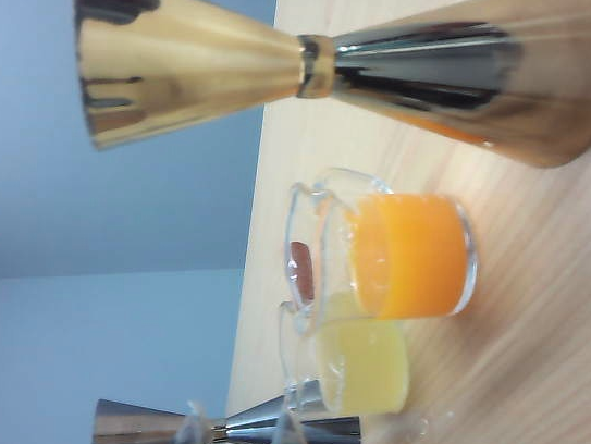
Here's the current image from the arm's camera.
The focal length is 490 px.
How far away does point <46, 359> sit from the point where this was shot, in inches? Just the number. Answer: 95.9
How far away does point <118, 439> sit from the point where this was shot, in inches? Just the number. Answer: 11.3
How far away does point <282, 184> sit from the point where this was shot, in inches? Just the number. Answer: 20.9
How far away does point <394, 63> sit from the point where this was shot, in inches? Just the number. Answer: 4.9
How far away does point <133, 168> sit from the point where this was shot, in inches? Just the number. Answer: 87.9
